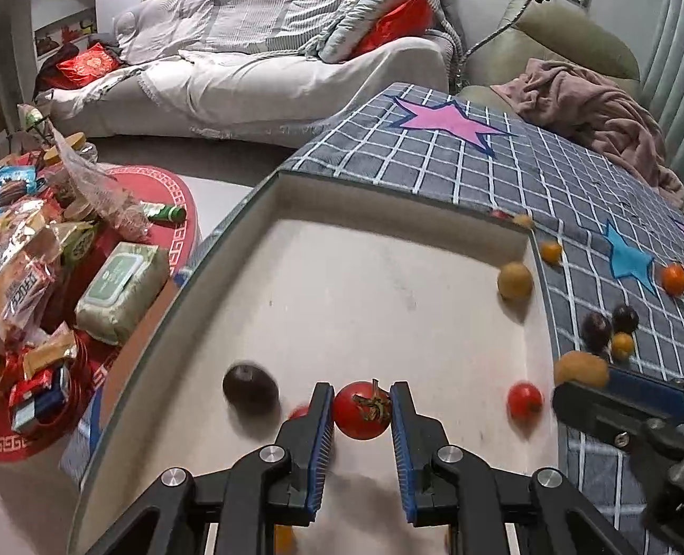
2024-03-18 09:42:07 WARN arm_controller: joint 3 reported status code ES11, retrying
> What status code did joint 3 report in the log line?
ES11
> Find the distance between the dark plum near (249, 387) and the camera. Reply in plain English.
From where the picture was taken, the dark plum near (249, 387) is about 14.0 centimeters away.
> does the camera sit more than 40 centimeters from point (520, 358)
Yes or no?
No
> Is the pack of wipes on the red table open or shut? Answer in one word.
Shut
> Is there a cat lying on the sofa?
No
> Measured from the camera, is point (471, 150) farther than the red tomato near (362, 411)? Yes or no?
Yes
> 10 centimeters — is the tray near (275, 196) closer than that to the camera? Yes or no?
No
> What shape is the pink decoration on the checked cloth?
A star
